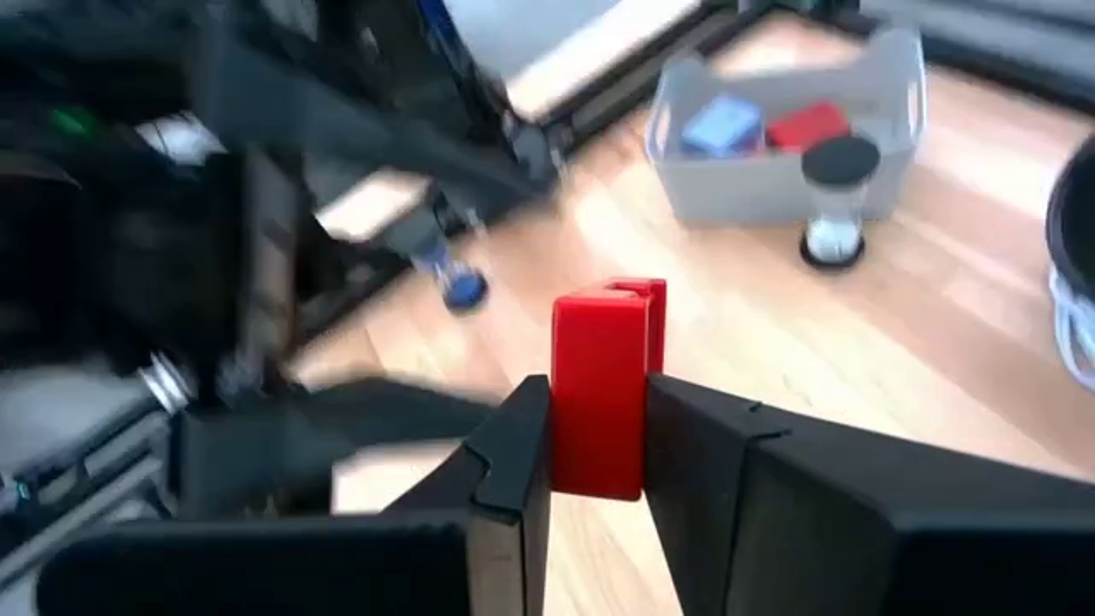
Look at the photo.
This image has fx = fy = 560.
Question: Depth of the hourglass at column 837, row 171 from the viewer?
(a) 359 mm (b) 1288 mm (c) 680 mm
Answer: a

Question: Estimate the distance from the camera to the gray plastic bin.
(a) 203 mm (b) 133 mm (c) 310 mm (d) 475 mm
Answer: d

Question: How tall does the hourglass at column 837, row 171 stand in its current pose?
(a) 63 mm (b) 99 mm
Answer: b

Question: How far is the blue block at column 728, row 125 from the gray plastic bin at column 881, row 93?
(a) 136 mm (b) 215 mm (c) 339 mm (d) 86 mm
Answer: a

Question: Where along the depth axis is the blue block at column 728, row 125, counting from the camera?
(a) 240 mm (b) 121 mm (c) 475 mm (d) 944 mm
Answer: c

